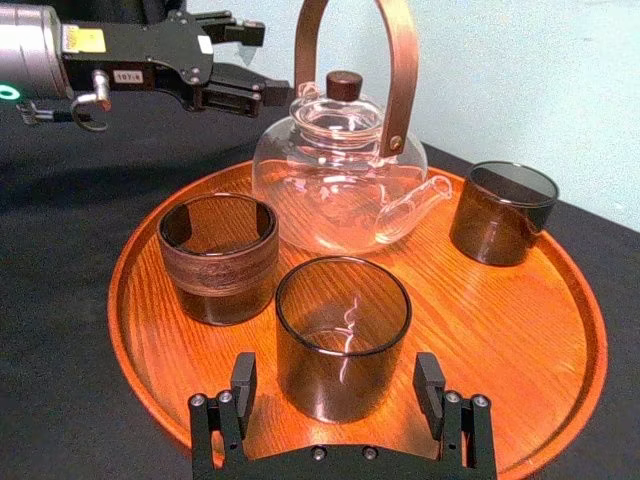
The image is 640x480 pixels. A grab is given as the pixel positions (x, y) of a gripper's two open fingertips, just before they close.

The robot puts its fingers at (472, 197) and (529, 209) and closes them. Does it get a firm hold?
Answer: No

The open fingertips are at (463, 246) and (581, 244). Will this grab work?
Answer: No

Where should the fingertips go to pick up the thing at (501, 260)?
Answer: [[446, 197], [559, 229]]

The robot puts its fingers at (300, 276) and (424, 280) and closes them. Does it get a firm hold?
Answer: No

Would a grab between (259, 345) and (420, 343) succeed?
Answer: Yes

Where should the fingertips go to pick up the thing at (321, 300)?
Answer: [[258, 328], [423, 347]]

